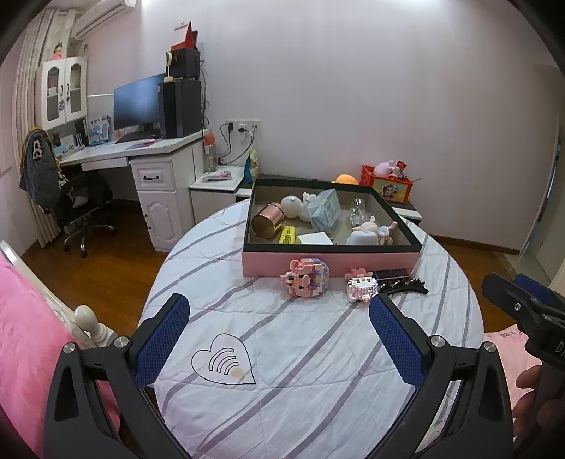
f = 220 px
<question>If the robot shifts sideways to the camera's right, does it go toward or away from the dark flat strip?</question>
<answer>toward</answer>
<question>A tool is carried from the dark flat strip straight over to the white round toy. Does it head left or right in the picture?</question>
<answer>left</answer>
